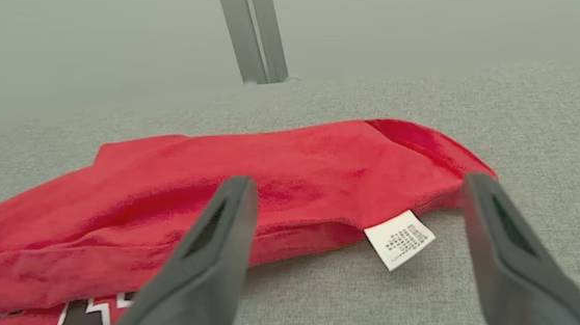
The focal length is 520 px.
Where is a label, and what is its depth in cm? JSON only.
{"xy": [398, 242], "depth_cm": 24.7}
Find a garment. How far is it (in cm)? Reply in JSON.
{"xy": [143, 192], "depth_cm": 24.5}
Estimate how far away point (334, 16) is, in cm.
76.5
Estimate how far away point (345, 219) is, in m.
0.254
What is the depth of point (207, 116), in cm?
43.2
